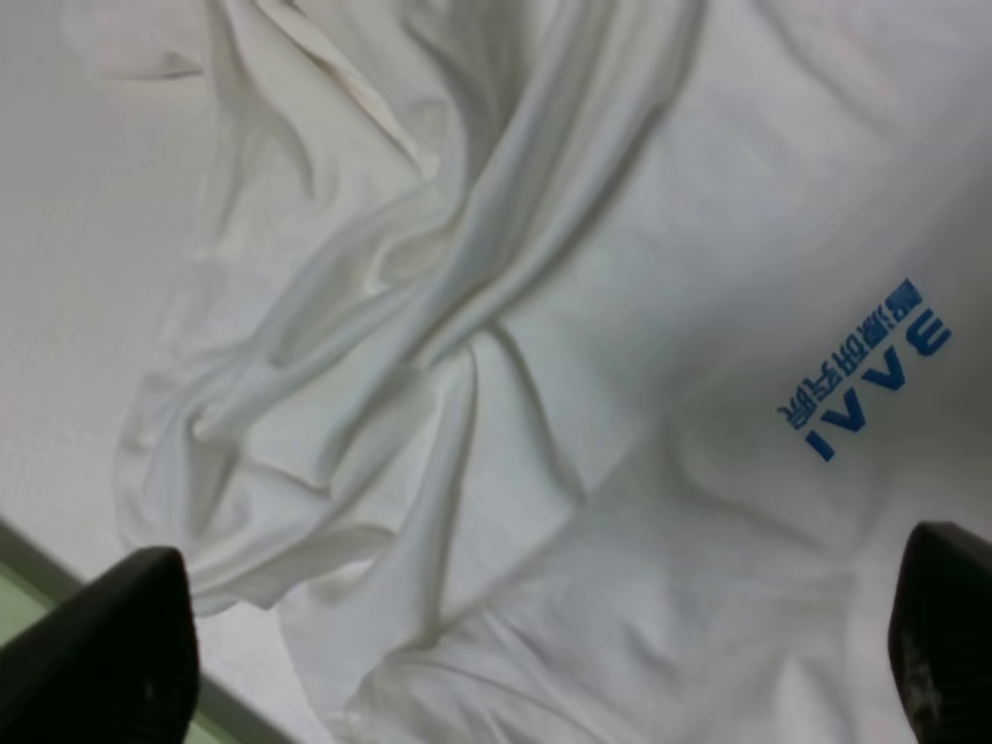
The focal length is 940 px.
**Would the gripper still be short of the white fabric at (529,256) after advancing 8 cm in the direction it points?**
Yes

